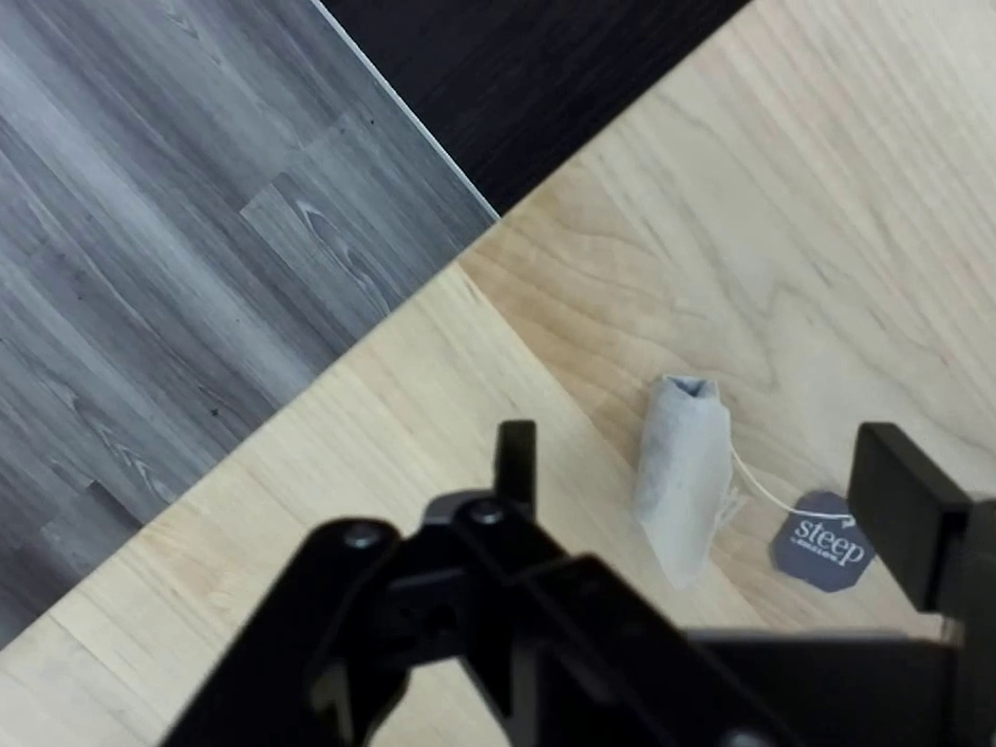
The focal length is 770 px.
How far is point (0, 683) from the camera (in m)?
0.25
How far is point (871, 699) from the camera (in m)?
0.09
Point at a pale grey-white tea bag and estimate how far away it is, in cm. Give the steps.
Position in the image: (683, 487)
Edges: (678, 589), (702, 378)
Size in the image = sqrt((702 - 678)^2 + (589 - 378)^2) = 212 px
Physical size: about 5.8 cm
Depth = focal length * physical size / size in the image = 770 * 5.8 / 212 = 21.1 cm
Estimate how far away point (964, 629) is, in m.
0.09
